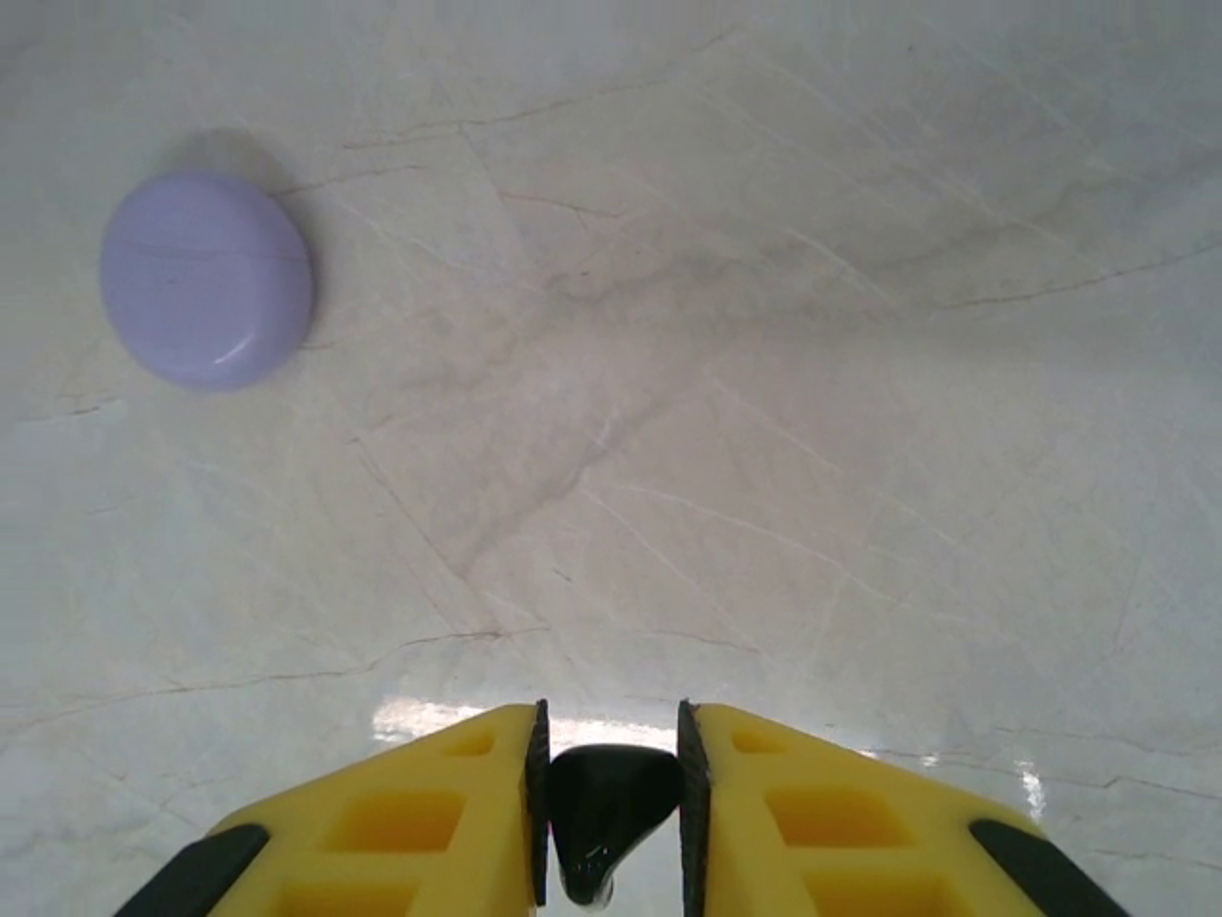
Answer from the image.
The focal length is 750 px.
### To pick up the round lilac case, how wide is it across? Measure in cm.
4.9

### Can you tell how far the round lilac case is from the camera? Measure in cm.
16.2

